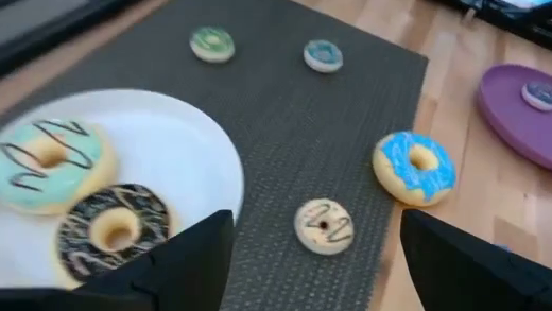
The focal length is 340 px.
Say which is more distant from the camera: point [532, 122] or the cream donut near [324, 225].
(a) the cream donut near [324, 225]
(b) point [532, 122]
b
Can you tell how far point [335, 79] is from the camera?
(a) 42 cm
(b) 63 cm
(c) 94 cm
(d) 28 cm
a
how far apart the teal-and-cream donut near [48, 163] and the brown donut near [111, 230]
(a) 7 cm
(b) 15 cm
a
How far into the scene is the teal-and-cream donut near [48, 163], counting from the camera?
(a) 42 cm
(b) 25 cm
b
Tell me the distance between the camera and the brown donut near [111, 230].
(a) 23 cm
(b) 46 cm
a
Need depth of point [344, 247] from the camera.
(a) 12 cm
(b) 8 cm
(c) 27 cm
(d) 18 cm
c
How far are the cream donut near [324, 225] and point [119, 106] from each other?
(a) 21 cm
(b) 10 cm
a
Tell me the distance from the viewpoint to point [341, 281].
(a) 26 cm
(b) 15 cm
a
